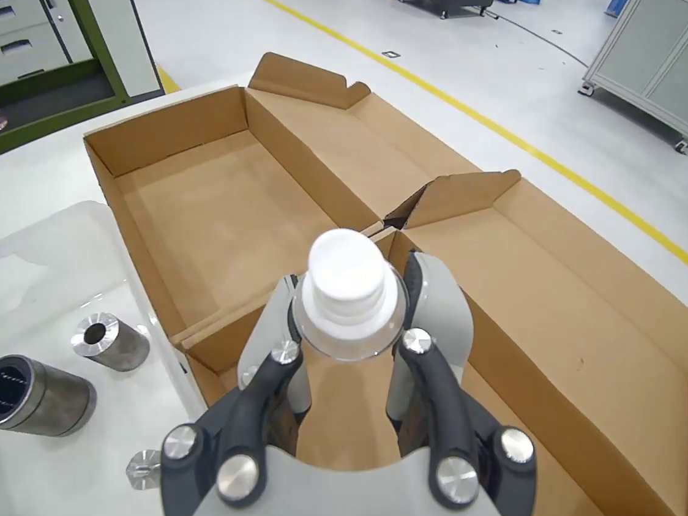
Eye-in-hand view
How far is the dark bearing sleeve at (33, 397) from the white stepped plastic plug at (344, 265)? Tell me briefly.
Around 10.5 inches.
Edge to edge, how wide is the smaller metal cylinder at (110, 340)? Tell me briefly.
That'd be about 1.5 inches.
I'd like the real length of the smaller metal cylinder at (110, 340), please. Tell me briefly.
Maybe 2.4 inches.
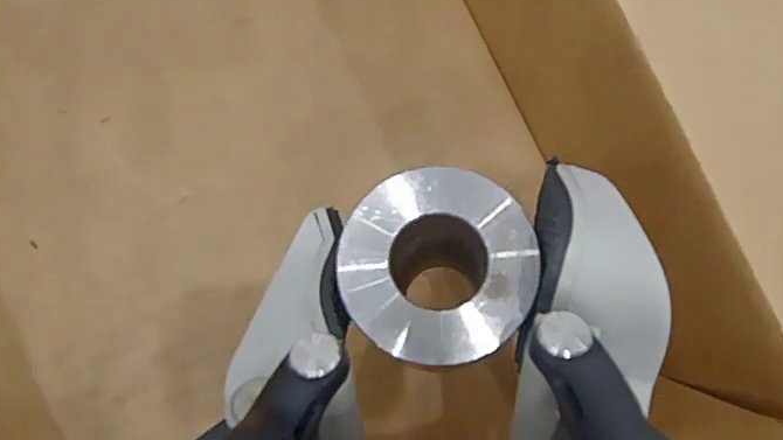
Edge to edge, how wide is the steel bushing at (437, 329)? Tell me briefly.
That'd be about 1.6 inches.
